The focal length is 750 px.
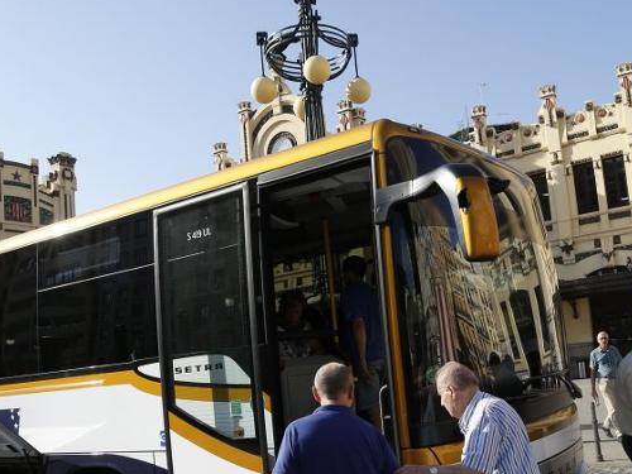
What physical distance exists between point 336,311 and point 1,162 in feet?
168

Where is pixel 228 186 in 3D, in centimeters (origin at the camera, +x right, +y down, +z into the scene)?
(-64, -37, 583)

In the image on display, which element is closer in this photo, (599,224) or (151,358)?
(151,358)

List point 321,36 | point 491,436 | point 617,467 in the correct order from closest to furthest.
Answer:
point 491,436, point 617,467, point 321,36

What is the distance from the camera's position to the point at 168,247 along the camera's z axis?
6.15m

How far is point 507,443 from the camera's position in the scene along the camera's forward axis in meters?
3.74

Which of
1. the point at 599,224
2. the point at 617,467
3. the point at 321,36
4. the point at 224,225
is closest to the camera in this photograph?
the point at 224,225

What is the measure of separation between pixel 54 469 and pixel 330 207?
11.1 feet

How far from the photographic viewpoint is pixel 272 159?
575 cm

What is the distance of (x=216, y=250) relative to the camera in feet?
18.9

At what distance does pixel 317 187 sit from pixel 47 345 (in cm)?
293

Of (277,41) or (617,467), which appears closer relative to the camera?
(617,467)

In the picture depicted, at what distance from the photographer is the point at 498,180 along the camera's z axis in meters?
5.69

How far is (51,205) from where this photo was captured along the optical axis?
55.8 m

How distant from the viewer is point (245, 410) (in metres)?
5.29

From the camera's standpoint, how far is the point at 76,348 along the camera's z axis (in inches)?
263

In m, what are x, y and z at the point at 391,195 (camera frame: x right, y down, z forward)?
(0.50, -0.26, 4.84)

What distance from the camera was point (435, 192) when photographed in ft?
16.1

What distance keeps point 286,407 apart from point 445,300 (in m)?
1.75

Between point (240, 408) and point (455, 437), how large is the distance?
1.59m

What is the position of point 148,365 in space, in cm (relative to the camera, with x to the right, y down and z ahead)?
(-129, 103, 602)

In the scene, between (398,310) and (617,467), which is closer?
(398,310)

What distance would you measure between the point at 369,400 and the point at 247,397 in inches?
35.2
